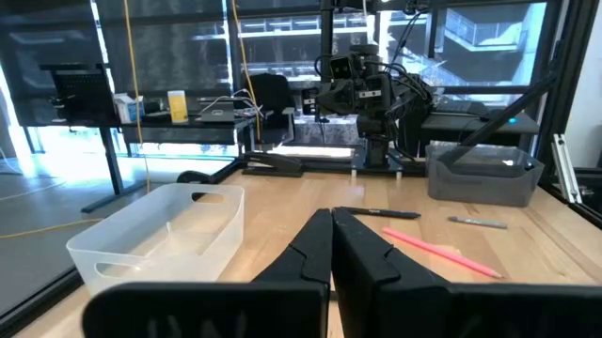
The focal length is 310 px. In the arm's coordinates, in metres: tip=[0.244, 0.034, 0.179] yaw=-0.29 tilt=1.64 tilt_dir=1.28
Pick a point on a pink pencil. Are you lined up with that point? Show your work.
Pink pencil: at (463, 261)
Spot straight below the gripper: below the picture
Gap right in the picture: about 0.205 m
Gap up in the picture: about 0.257 m
Picture right, in the arm's axes = (cos(yaw), sin(yaw)) = (cos(-0.29), sin(-0.29)) = (0.958, -0.286)
Picture up, in the arm's axes = (-sin(yaw), cos(yaw)) = (0.286, 0.958)
Move = gap right * picture right + gap up * picture up = 0.205 * (0.958, -0.286) + 0.257 * (0.286, 0.958) = (0.270, 0.188) m
Goal = tip + move = (0.244, 0.034) + (0.270, 0.188) = (0.514, 0.222) m
Length of the move = sqrt(0.270^2 + 0.188^2) = 0.329 m
Lined up (within 0.02 m)? 0.329 >= 0.02, so no
